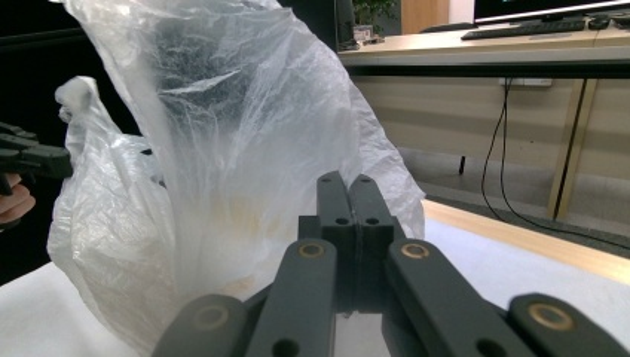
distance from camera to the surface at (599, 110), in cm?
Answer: approximately 115.3 cm
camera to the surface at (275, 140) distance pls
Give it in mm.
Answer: approximately 161 mm
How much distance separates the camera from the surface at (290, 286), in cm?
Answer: approximately 6.1 cm
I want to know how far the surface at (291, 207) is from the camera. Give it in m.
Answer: approximately 0.160 m
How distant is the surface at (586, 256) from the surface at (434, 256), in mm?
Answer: approximately 437 mm
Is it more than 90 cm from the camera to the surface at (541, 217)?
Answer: yep
